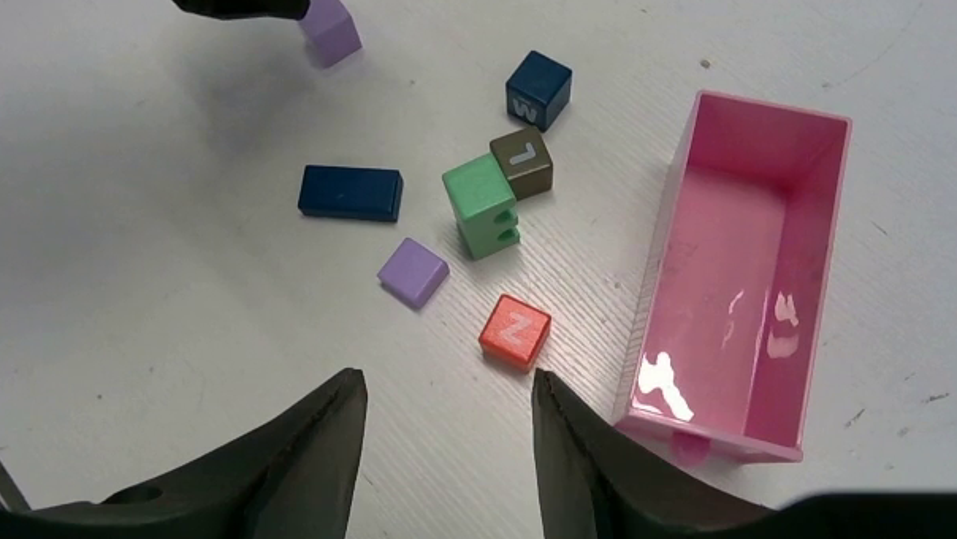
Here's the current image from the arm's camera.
Q1. Splitting the photo into two halves along a vertical line through the gripper, is the blue brick located at (x=335, y=192) missing from the left or right part?
A1. Right

Q2. If the blue brick located at (x=335, y=192) were exchanged with the navy cube located at (x=539, y=89), would the blue brick located at (x=335, y=192) have to travel leftward in the camera's view?
A2. No

Q3. Would the pink tray located at (x=721, y=346) mostly fit inside a crop of the image's left half?
A3. No

Q4. If this photo were flipped vertically, would the navy cube located at (x=539, y=89) appear on the left or right side of the gripper?
A4. Right

